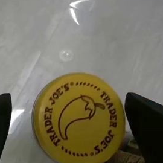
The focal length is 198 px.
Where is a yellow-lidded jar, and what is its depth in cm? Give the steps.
Pixel: (80, 121)
Edge pixels: (33, 108), (124, 132)
Size in pixels = sqrt((124 - 33)**2 + (132 - 108)**2) = 94 px
Real size ~ 4.8 cm
Distance from the camera = focal length * real size / size in pixels = 198 * 4.8 / 94 = 10.1 cm
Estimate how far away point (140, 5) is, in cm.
25.5
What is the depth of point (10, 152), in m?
0.196
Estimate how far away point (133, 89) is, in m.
0.221
